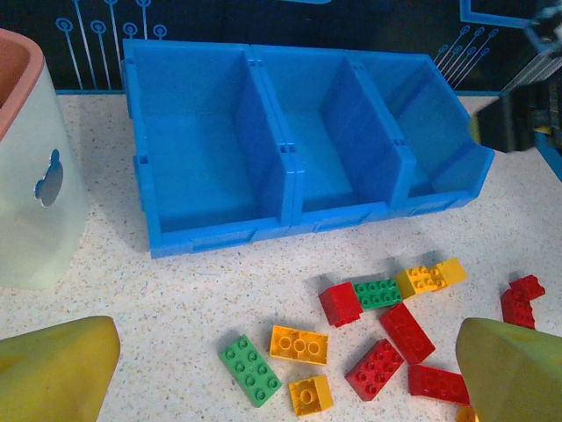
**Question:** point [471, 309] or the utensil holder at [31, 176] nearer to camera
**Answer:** the utensil holder at [31, 176]

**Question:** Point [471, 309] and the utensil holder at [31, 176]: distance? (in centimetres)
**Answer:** 52.5 centimetres

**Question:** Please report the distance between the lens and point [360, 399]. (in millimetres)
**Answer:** 373 millimetres

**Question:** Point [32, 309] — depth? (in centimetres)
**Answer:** 33.2 centimetres

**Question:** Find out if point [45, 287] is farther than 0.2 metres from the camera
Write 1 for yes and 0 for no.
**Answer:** 1

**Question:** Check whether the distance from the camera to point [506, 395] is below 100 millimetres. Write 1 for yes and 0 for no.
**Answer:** 1

